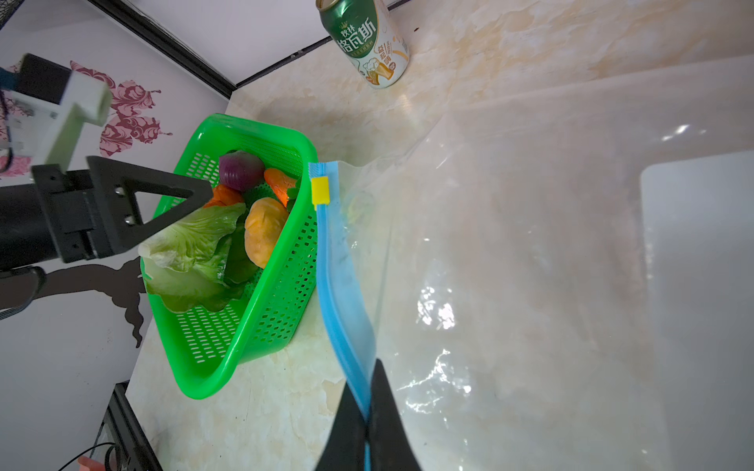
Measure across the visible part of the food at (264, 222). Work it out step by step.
Physical size ≈ 7.5 cm
Edge pixels: (249, 258), (274, 200)
Apparent size = √((274 - 249)² + (258 - 200)²) = 63 px
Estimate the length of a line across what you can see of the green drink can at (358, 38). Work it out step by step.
Physical size ≈ 6.2 cm
Edge pixels: (341, 49), (391, 20)
Apparent size = √((391 - 341)² + (49 - 20)²) = 58 px
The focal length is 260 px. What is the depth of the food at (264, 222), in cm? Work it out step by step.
Distance from the camera = focal length · physical size / apparent size = 260 · 7.5 / 63 = 31.0 cm
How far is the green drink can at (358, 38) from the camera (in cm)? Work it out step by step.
Distance from the camera = focal length · physical size / apparent size = 260 · 6.2 / 58 = 27.8 cm
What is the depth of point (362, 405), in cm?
7.1
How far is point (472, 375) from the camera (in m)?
0.203
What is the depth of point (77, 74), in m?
0.210
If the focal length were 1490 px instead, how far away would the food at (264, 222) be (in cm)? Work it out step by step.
Distance from the camera = focal length · physical size / apparent size = 1490 · 7.5 / 63 = 177.4 cm
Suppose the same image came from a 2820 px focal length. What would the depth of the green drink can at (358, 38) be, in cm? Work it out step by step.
Distance from the camera = focal length · physical size / apparent size = 2820 · 6.2 / 58 = 301.4 cm
